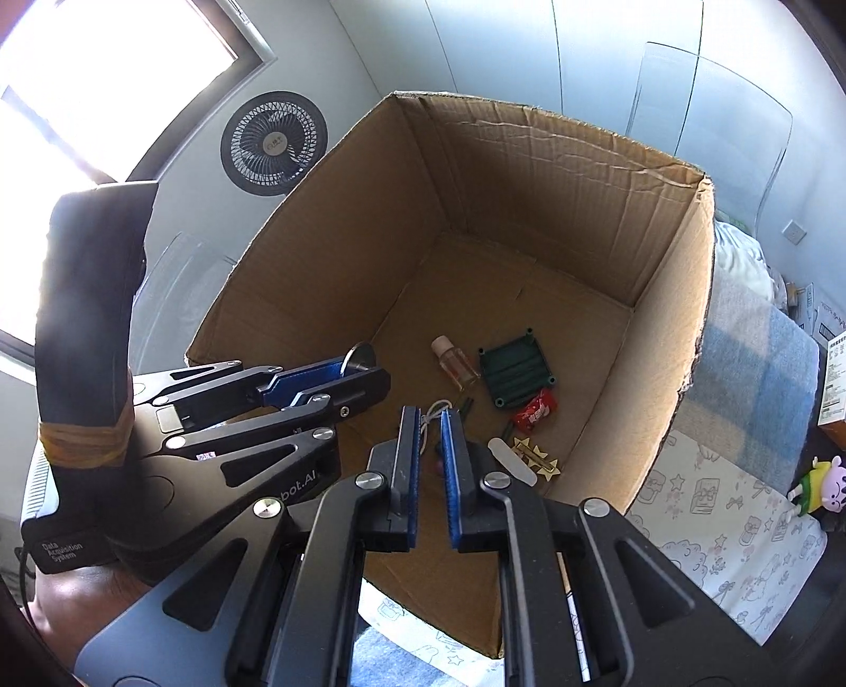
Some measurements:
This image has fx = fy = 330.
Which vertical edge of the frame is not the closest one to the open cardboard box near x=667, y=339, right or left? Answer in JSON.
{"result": "left"}
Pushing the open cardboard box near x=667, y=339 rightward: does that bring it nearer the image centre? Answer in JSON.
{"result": "no"}
